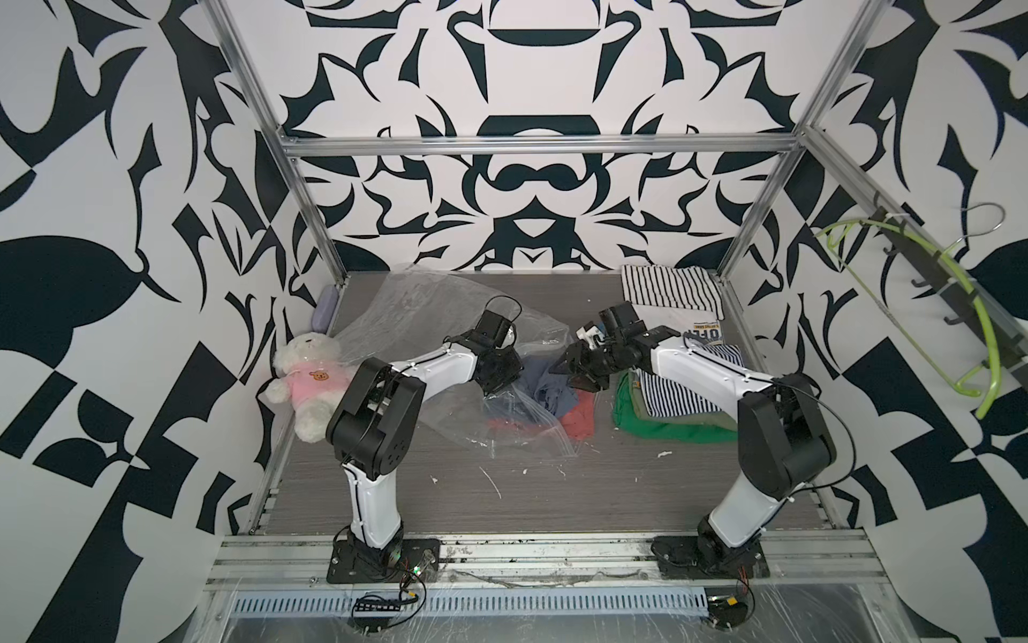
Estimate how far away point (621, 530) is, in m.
0.78
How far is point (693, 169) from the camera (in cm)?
102.1
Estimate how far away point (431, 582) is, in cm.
72.8
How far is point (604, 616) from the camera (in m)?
0.70
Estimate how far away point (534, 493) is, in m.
0.84
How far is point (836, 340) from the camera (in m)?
0.86
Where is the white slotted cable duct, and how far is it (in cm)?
(430, 602), 71.4 cm
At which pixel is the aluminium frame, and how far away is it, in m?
(724, 586), 0.739 m
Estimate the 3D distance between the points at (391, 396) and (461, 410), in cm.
38.3
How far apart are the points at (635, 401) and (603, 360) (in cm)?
20.6
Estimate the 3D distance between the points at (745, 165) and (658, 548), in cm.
90.1
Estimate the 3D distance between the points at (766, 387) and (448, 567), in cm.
62.5
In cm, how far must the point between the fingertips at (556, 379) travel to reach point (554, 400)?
4.4
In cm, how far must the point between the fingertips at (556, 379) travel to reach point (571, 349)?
8.9
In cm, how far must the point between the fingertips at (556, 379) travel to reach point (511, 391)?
10.5
